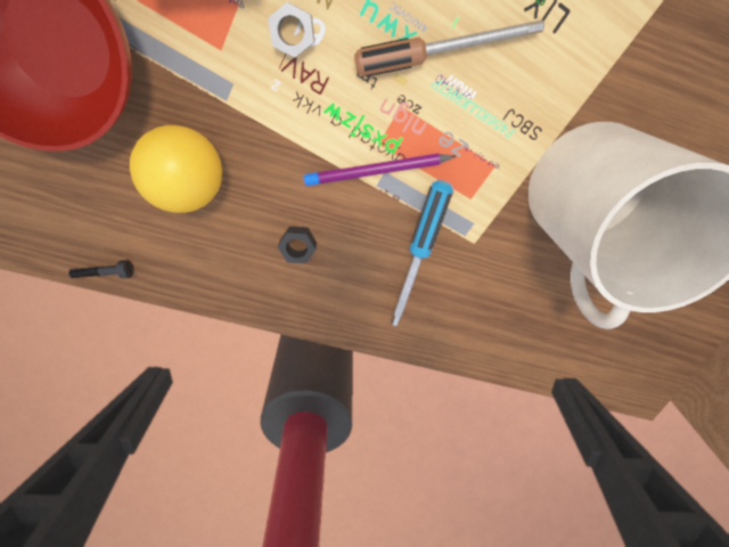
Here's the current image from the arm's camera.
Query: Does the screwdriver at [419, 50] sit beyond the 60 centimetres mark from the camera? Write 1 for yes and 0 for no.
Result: 0
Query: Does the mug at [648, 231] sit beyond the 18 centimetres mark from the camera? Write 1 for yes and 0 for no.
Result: 1
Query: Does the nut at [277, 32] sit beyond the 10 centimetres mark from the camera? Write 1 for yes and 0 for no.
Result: 1
